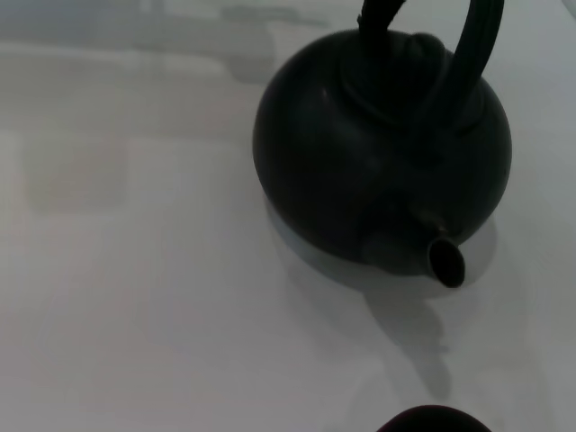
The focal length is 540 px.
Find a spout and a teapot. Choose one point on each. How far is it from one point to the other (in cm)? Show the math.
Spout: at (445, 261), depth ~ 20.0 cm
Teapot: at (383, 148), depth ~ 23.7 cm
Difference across the image ~ 4.9 cm
Depth difference = 23.7 - 20.0 = 3.7 cm
Total distance = sqrt(difference across the image**2 + depth difference**2) = sqrt(4.9**2 + 3.7**2) = 6.1 cm
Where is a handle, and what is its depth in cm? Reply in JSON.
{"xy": [476, 44], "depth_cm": 20.8}
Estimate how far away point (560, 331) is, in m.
0.299
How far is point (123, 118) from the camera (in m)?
0.333
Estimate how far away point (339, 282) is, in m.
0.290
